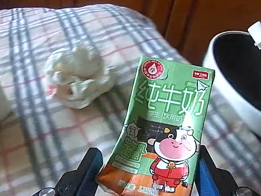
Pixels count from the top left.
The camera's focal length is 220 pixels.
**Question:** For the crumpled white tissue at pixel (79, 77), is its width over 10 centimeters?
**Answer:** No

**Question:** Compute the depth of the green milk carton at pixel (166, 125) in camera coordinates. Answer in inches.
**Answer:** I'd say 5 inches.

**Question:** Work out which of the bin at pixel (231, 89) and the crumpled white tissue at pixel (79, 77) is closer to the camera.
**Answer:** That's the crumpled white tissue.

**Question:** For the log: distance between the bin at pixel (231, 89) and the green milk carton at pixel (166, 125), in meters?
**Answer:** Around 0.15 meters, point to point.

